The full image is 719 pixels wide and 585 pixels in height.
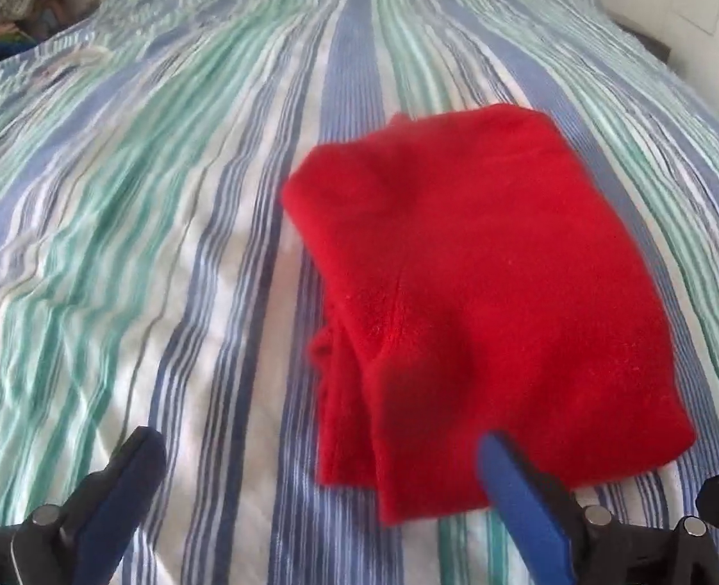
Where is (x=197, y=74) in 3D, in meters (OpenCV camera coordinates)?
(-0.175, -0.251, 0.370)

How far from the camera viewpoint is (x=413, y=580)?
118 mm

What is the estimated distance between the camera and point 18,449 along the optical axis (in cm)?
12.7

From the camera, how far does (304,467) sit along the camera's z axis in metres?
0.14

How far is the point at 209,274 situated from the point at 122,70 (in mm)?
447

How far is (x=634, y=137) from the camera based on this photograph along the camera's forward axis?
1.014ft

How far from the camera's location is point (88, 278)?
191 mm

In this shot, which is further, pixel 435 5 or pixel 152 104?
pixel 435 5

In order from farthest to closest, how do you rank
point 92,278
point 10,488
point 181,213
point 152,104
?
point 152,104 > point 181,213 > point 92,278 > point 10,488

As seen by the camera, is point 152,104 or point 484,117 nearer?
point 484,117

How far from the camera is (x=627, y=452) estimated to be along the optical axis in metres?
0.13

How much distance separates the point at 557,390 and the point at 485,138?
0.572ft

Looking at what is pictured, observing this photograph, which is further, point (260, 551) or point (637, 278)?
point (637, 278)

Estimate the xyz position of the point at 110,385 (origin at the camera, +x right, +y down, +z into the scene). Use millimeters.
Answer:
(-115, 42, 154)

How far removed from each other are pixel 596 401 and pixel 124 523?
0.532ft

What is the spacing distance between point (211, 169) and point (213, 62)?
0.804ft

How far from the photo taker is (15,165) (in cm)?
28.3

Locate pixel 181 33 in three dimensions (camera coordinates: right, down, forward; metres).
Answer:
(-0.282, -0.445, 0.511)

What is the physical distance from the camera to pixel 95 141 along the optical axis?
288 millimetres

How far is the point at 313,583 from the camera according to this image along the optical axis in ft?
0.38

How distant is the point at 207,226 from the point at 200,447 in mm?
129

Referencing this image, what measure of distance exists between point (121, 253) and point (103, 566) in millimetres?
192

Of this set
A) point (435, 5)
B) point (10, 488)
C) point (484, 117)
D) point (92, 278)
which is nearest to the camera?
point (10, 488)
